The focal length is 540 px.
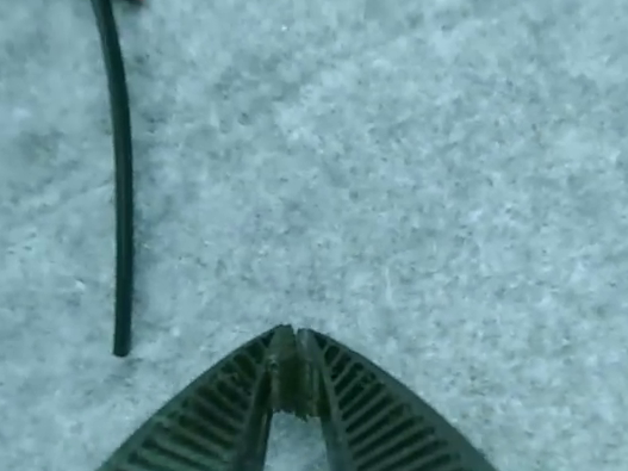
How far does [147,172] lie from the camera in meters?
0.13

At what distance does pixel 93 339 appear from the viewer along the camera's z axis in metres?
0.13

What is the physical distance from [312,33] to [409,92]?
0.084 feet

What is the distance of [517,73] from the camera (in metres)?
0.12

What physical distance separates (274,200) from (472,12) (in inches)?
2.39

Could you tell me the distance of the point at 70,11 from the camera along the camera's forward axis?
0.13 metres

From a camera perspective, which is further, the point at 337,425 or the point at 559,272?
the point at 559,272

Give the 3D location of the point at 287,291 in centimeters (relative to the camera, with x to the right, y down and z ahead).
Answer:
(-0.6, 1.3, 12.6)

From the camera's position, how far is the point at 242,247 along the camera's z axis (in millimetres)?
127

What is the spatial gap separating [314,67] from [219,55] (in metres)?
0.02

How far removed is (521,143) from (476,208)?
0.67 inches

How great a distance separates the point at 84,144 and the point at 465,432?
11.2 centimetres

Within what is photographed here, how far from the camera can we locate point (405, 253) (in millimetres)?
121

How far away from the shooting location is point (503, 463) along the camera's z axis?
0.399 ft

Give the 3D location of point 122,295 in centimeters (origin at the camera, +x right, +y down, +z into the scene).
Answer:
(-4.4, 1.4, 12.8)

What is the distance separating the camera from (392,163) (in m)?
0.12

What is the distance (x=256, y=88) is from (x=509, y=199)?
62 mm

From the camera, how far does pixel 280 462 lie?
12.6cm

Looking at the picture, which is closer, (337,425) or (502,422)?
(337,425)

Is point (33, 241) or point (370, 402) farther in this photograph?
point (33, 241)

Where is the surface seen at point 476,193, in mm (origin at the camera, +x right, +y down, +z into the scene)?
(36, -9, 119)
